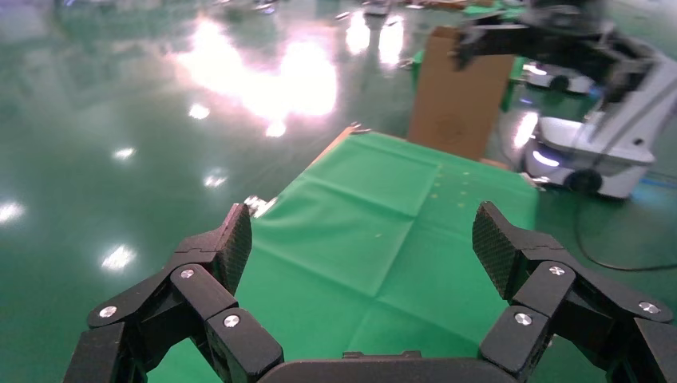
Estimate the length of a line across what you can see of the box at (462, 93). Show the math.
Physical span ≈ 36.7 cm
Edges: (418, 81), (500, 104)
Span in the image = √((500 - 418)² + (104 - 81)²) = 85 px
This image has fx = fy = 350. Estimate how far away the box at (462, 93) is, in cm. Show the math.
Depth = focal length · physical span / span in the image = 350 · 36.7 / 85 = 151.1 cm
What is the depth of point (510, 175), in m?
1.005
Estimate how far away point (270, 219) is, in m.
0.779
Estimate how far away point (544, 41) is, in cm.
30.7
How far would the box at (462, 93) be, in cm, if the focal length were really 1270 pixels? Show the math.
Depth = focal length · physical span / span in the image = 1270 · 36.7 / 85 = 548.3 cm
